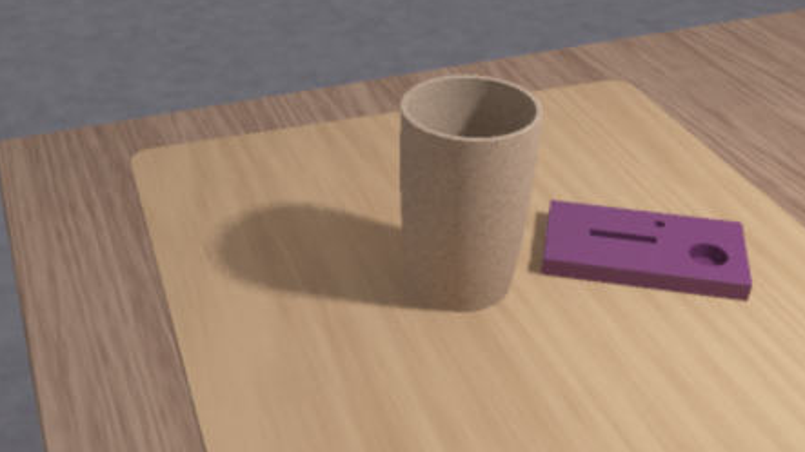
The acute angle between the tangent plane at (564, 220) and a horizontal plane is 0 deg.
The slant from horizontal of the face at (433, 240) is 87 deg.
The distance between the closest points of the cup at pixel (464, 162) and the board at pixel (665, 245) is 1.7 centimetres.
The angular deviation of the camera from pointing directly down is 56 deg.
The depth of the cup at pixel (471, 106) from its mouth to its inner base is 9.9 centimetres.
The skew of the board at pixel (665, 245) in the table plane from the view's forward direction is 80 deg.
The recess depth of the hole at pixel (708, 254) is 1.0 centimetres.
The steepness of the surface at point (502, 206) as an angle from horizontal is 88 deg.
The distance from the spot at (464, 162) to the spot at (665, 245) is 15.8 centimetres.
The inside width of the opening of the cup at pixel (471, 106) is 6.4 centimetres.
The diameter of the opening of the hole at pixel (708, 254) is 2.2 centimetres.
